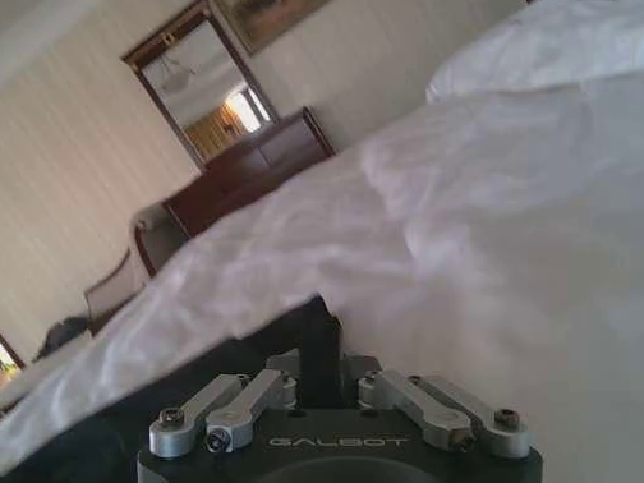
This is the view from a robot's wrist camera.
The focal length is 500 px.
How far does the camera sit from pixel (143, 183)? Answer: 150.1 inches.
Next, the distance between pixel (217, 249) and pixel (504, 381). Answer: Looks like 35.0 inches.
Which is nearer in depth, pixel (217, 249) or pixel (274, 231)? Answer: Pixel (274, 231) is nearer.
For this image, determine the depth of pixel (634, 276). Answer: Somewhere near 9.3 inches.
